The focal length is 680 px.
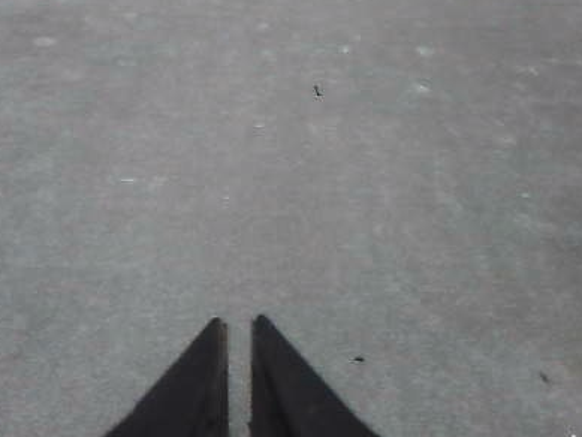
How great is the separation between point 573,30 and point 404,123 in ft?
0.863

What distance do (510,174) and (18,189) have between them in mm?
281

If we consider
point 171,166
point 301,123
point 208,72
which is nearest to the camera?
point 171,166

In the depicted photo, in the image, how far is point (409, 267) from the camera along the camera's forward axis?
1.092 ft

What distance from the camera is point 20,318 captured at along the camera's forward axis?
284 millimetres

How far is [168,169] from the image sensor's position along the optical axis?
0.385 metres

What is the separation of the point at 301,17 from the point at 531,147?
0.256 metres

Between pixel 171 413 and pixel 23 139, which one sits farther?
pixel 23 139

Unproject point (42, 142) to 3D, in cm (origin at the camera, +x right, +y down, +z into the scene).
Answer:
(-15.0, -4.5, 39.9)

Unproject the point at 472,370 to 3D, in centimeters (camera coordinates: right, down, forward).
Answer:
(7.2, 6.0, 28.4)

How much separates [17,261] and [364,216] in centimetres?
17.6

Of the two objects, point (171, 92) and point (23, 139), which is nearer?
point (23, 139)

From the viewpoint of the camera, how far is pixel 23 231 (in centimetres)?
33.0

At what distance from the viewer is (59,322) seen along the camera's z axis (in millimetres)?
284

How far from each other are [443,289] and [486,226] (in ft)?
0.199

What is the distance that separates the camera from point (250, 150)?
16.11 inches

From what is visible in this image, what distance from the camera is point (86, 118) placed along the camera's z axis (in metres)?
0.425

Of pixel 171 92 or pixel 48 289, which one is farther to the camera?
pixel 171 92

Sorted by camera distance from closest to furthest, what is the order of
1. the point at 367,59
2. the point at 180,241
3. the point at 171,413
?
the point at 171,413, the point at 180,241, the point at 367,59

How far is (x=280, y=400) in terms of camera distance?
3.63 inches

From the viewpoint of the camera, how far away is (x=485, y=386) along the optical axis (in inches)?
10.95

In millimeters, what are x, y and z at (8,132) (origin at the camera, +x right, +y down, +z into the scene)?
(-174, -53, 405)

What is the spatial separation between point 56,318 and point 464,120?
11.75 inches
